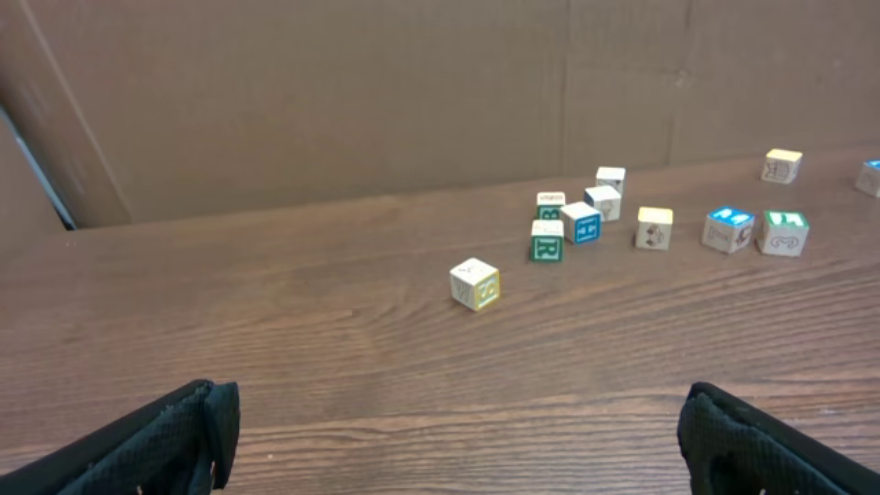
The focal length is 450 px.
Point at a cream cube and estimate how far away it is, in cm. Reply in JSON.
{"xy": [600, 197], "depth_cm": 48.5}
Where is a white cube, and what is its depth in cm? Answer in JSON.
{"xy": [475, 277], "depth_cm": 37.8}
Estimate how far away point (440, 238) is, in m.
0.50
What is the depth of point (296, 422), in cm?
30.3
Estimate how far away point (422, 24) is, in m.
0.53
